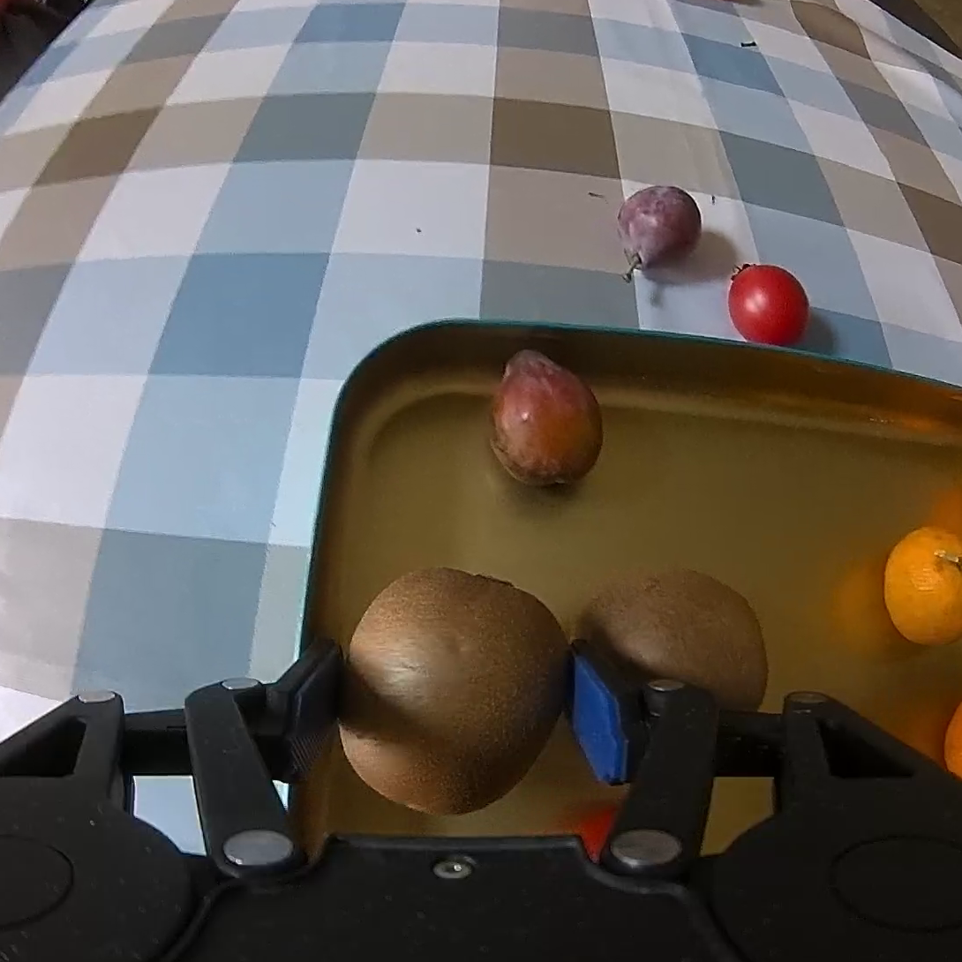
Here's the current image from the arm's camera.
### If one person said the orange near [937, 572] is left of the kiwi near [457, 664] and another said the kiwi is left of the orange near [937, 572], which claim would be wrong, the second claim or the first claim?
the first claim

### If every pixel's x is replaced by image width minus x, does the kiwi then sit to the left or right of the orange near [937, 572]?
right

